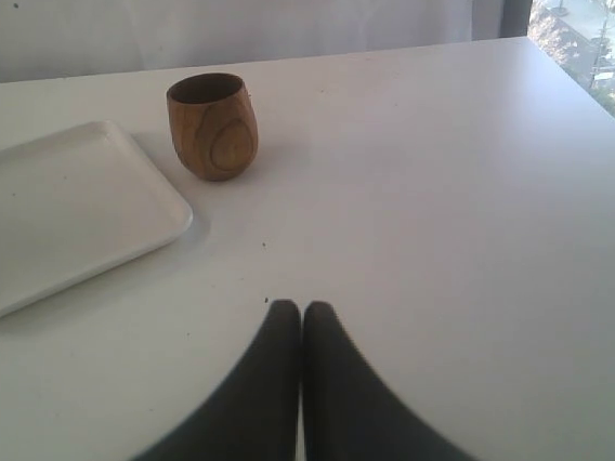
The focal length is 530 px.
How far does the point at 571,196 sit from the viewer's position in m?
0.429

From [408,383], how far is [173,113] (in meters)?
0.308

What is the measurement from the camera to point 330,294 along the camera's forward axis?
1.189 ft

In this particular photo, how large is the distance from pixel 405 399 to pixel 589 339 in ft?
0.379

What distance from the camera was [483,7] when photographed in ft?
2.762

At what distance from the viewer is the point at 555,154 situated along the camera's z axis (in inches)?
19.02

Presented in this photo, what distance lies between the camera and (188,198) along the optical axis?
475mm

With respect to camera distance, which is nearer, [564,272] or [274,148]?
[564,272]

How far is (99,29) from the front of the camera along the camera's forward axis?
76.3 centimetres

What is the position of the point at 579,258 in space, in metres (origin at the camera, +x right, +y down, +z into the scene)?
(0.185, 0.019, 0.373)

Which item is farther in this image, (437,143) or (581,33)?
(581,33)

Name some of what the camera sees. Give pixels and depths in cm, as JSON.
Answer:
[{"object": "wooden cup", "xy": [211, 126], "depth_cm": 46.2}, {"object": "counter", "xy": [469, 193], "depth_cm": 44.5}, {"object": "tray", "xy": [14, 290], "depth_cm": 39.2}]

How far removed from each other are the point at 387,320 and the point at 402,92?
1.179ft

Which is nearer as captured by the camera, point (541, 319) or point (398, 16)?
point (541, 319)

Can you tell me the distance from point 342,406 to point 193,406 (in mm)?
246

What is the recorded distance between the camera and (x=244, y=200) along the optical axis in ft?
1.525

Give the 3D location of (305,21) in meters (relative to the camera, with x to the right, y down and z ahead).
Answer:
(-0.002, -0.308, 0.776)

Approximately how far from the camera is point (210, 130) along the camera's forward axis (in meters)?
0.464
